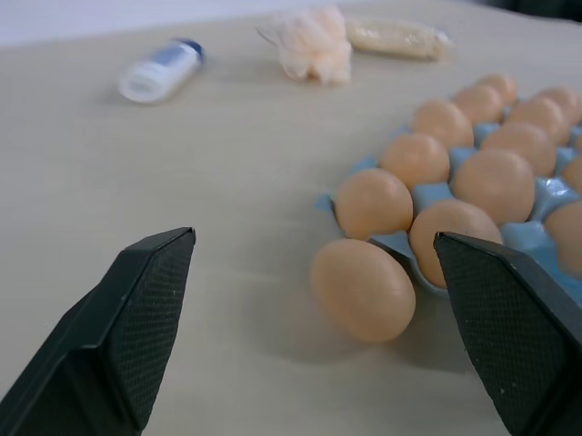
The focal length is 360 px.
Depth-wise, of the loose egg at (361, 288) and the surface at (427, 204), the nearer is the loose egg at (361, 288).
In the comparison between the surface at (341, 78) and the surface at (394, 276), the closer to the camera is the surface at (394, 276).
Between the surface at (489, 377) and the surface at (318, 294), the lens is nearest to the surface at (489, 377).
The straight-line distance between the loose egg at (361, 288) and the surface at (427, 204) is 0.057 metres.
The camera depth at the surface at (379, 322) is 0.145 metres.
The surface at (578, 278) appears at a camera distance of 0.159 metres.
